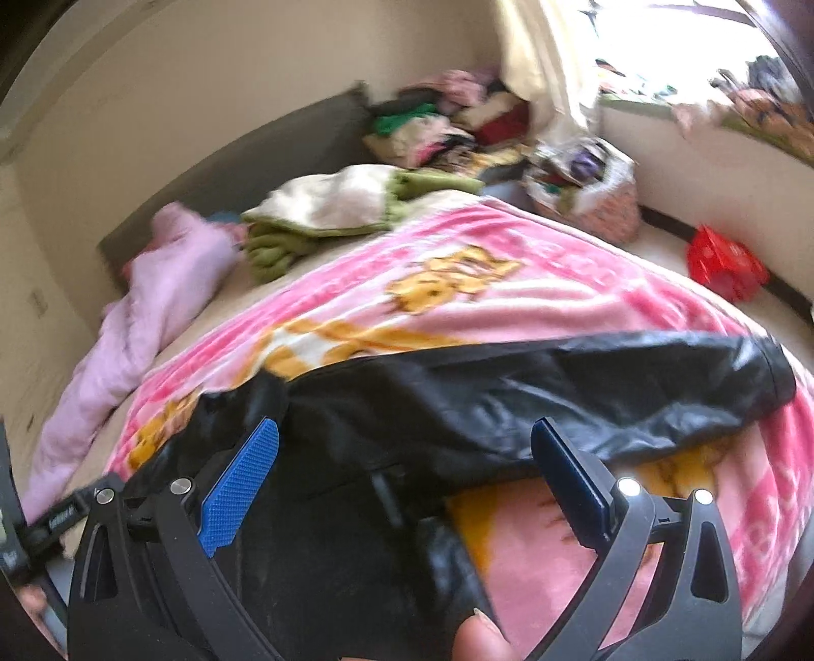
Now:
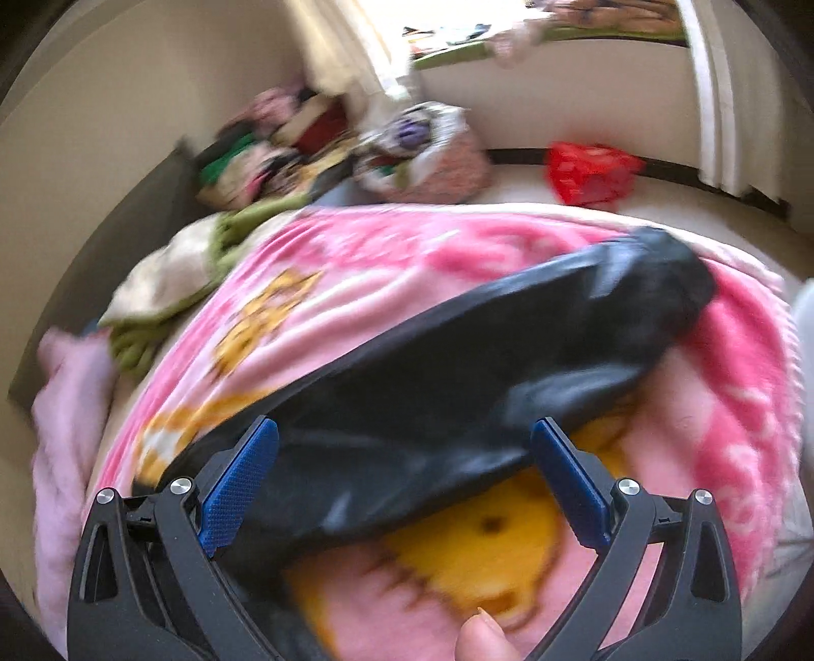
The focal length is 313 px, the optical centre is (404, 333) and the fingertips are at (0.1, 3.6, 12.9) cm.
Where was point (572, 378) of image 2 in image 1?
[705, 412]
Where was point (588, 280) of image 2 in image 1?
[728, 356]
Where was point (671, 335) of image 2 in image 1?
[762, 412]
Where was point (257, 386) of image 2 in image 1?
[449, 333]
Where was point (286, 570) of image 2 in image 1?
[450, 497]
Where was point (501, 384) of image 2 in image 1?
[667, 398]
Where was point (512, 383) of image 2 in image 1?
[672, 400]
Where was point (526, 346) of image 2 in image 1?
[686, 381]
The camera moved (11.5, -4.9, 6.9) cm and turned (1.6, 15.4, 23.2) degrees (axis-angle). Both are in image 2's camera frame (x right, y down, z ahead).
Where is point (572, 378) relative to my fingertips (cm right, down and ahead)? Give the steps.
Match in image 1: (705, 412)
Lens distortion: too large to triangulate
Estimated depth ≈ 15.6 cm
Right of the camera ≈ 9.4 cm
Down from the camera ≈ 2.5 cm
From the fingertips = (right, down, depth) - fingertips = (9.4, 2.5, 15.6) - (0.1, 3.6, 12.9) = (9.3, -1.1, 2.7) cm
Is that point where the fingertips would close? no
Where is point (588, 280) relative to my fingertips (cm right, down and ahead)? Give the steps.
Match in image 1: (728, 356)
Lens distortion: too large to triangulate
Estimated depth ≈ 16.9 cm
Right of the camera ≈ 11.4 cm
Down from the camera ≈ -3.3 cm
From the fingertips = (right, down, depth) - fingertips = (11.4, -3.3, 16.9) - (0.1, 3.6, 12.9) = (11.3, -6.9, 4.0) cm
Is that point where the fingertips would close? no
